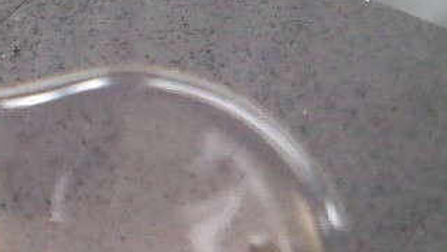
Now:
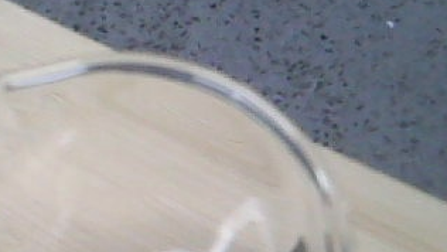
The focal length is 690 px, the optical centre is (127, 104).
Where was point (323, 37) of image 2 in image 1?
out of view
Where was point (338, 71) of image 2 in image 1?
out of view
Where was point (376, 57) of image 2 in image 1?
out of view
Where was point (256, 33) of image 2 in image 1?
out of view
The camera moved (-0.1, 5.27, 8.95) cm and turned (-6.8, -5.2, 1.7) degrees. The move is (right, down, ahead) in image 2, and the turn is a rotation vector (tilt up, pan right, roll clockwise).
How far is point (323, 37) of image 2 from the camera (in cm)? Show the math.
Match in image 1: out of view, so can't triangulate
Depth by eye ≈ 21.4 cm
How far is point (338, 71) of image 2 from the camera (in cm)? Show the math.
Match in image 1: out of view, so can't triangulate
Depth by eye ≈ 20.5 cm
